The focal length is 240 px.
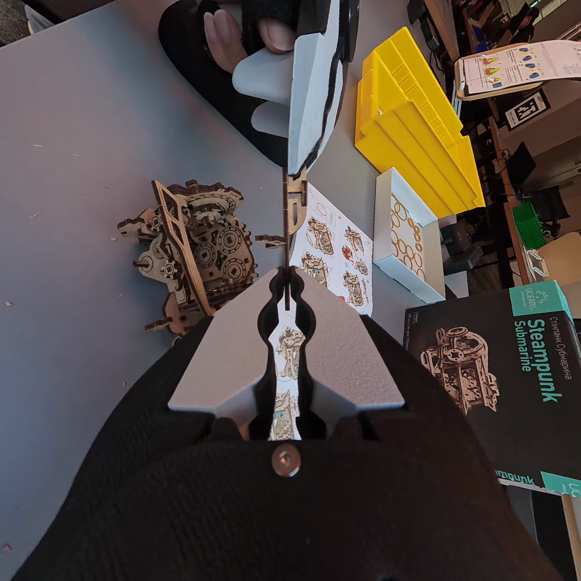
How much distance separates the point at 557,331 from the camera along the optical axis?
0.240 m

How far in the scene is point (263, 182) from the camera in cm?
26.6

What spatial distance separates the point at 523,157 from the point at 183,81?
2.648 m

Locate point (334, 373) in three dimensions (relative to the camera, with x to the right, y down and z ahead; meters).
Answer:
(0.013, 0.025, 0.073)

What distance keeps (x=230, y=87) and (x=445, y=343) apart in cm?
38.3

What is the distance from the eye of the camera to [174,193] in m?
0.133

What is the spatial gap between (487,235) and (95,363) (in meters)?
2.670

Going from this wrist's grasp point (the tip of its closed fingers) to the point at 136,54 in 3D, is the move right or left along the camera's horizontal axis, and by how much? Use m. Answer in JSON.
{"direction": "left", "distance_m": 0.130}

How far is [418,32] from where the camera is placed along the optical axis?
1119mm

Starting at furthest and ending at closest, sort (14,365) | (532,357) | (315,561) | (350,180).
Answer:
(350,180) → (532,357) → (14,365) → (315,561)

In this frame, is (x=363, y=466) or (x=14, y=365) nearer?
(x=363, y=466)

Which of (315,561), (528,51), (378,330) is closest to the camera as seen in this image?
(315,561)

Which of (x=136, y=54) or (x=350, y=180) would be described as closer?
(x=136, y=54)

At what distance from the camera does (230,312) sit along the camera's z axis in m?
0.097

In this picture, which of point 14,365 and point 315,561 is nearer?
point 315,561

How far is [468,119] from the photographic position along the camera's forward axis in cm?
346.8

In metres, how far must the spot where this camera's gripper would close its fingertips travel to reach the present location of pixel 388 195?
0.320

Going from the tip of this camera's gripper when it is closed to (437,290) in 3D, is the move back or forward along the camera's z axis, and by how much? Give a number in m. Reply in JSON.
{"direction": "forward", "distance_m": 0.290}

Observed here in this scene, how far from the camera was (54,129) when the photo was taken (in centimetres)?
16.0

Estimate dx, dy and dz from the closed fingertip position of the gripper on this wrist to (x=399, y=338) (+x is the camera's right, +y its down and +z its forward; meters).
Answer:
(0.166, 0.085, 0.212)

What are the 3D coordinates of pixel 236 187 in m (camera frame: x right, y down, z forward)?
(-0.054, -0.102, 0.242)

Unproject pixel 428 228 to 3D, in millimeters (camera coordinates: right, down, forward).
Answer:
(289, -129, 509)

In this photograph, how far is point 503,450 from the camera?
0.224m

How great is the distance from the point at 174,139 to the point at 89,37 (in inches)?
3.40

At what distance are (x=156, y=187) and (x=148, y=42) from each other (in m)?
0.205

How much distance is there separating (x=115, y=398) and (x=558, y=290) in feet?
1.361

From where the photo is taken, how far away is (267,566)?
38 millimetres
